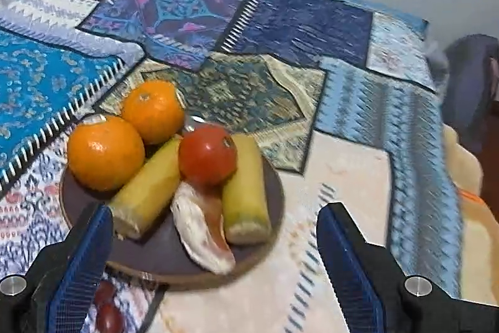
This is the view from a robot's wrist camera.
What's the minimum gripper opening that fits around the red fruit near 208,154? No need to be exact.

Approximately 46 mm.

Please report the distance between the lens and the dark round plate. No need to be exact.

It's roughly 277 mm from the lens.

Estimate how far the red fruit near 208,154 lies from the dark round plate near 156,258 in the physical scene. No need to be exact.

The distance is about 90 mm.

